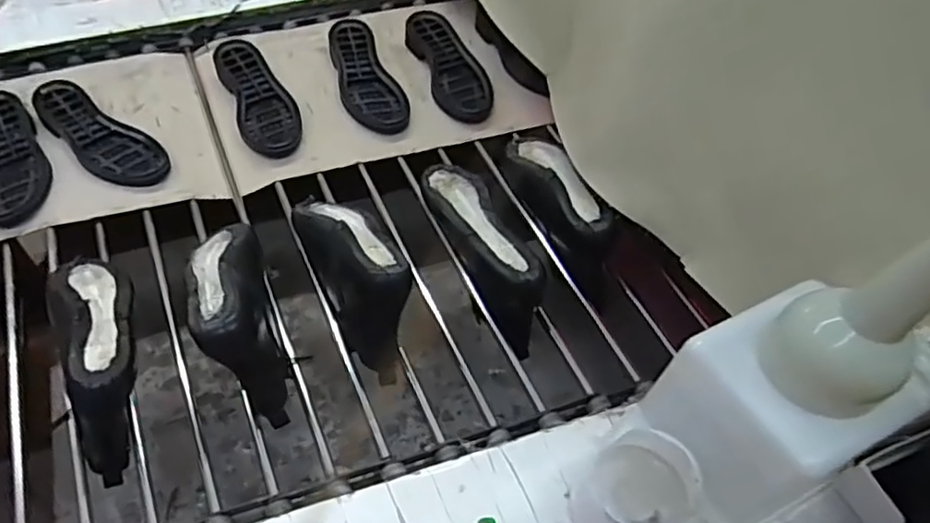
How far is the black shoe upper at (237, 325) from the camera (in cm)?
68.9
